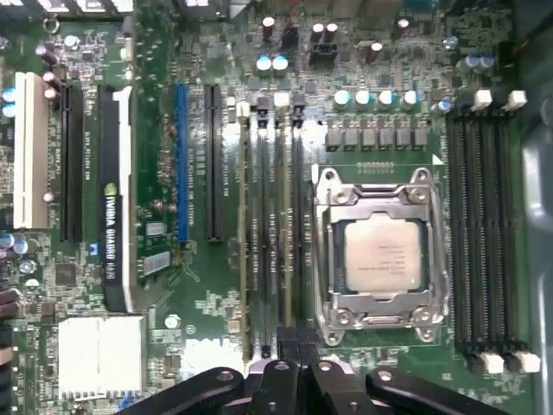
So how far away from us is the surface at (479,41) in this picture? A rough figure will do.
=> 21 cm
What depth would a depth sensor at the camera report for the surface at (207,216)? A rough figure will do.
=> 20 cm
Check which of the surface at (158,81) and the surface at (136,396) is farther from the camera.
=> the surface at (136,396)
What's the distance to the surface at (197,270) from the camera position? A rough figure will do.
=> 20 cm
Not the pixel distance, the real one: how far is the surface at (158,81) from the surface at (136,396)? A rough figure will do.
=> 17 cm
